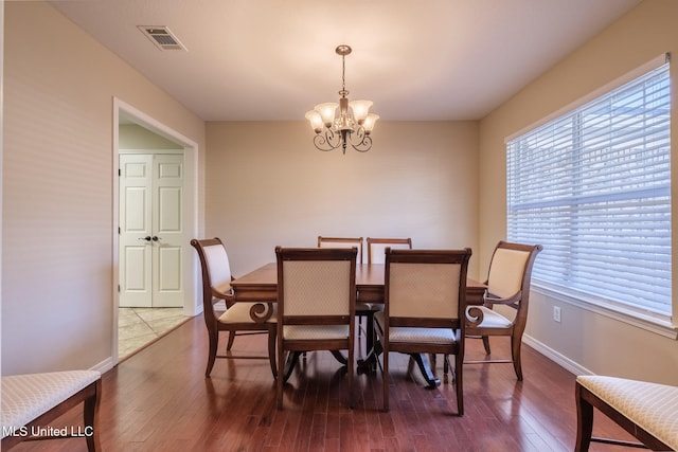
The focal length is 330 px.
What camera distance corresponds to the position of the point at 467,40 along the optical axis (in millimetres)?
2309

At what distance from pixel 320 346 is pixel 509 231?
8.24 feet

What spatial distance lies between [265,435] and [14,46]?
2512 millimetres

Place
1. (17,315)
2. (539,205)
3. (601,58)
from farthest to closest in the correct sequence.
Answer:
(539,205) → (601,58) → (17,315)

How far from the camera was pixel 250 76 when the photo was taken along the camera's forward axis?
2889 mm

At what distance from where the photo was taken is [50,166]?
1.99 metres

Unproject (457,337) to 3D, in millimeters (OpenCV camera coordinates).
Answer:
(671, 632, 1850)

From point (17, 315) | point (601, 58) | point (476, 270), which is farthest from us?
point (476, 270)

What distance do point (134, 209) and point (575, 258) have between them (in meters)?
4.69

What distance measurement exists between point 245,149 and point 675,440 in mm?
4149

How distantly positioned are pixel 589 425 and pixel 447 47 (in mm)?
2402

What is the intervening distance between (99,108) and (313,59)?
1622 mm

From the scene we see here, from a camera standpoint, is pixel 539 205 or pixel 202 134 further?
pixel 202 134

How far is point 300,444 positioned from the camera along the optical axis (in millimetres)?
1611

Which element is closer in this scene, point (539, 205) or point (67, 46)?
point (67, 46)

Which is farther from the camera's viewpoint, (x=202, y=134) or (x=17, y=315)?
(x=202, y=134)

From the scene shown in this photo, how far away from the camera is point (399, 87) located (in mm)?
3080

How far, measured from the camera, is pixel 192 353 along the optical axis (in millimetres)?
2740

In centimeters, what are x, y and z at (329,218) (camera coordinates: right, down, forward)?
(-11, -9, 407)

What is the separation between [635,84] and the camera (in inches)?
78.4

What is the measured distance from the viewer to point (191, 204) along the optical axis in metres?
3.83

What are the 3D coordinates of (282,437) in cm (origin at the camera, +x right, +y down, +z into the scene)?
(-29, 108, 166)

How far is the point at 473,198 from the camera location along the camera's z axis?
404cm
